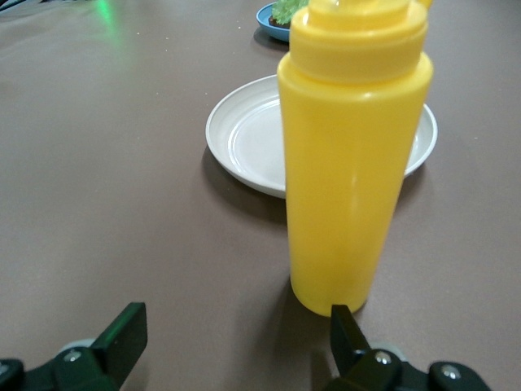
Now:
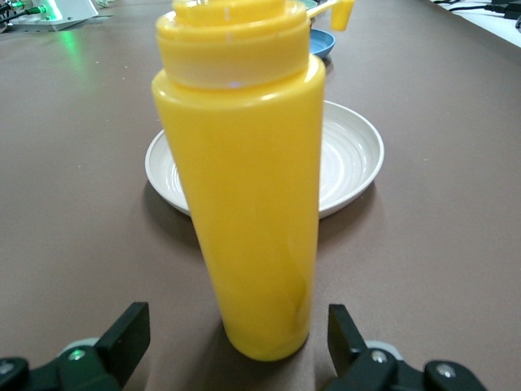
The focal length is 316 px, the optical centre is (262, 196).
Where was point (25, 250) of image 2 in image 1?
[104, 215]
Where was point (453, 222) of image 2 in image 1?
[503, 199]
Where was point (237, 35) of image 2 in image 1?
[367, 40]
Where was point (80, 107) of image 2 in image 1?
[129, 80]
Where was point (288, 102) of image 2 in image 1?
[400, 96]
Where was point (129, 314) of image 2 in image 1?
on the gripper
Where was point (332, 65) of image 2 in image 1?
hidden
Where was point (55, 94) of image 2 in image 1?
[104, 67]
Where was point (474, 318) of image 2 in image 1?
out of view
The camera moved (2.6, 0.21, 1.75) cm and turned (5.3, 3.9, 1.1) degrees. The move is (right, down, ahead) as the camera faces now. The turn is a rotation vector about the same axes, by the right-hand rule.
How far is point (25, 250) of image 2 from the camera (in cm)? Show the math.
In image 1: (104, 215)
Lens distortion: small
With the camera's turn undone = (104, 215) rotated by (-5.3, -3.9, -1.1) degrees = (75, 249)
Parallax in x = 75 - 25 = 50 px
Pixels from centre = 75 - 262 = -187 px
Depth = (focal length × move right - pixels from centre × move ahead) / parallax = (316 × 2.6 - (-187) × 1.75) / 50 = (821.6 - (-327.25)) / 50 = 1148.85 / 50 = 23.0 cm
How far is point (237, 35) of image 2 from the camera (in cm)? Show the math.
In image 1: (367, 40)
Lens distortion: small
With the camera's turn undone = (367, 40) rotated by (-5.3, -3.9, -1.1) degrees = (337, 76)
Parallax in x = 337 - 237 = 100 px
Pixels from centre = 337 - 262 = 75 px
Depth = (focal length × move right - pixels from centre × move ahead) / parallax = (316 × 2.6 - 75 × 1.75) / 100 = (821.6 - 131.25) / 100 = 690.35 / 100 = 6.9 cm
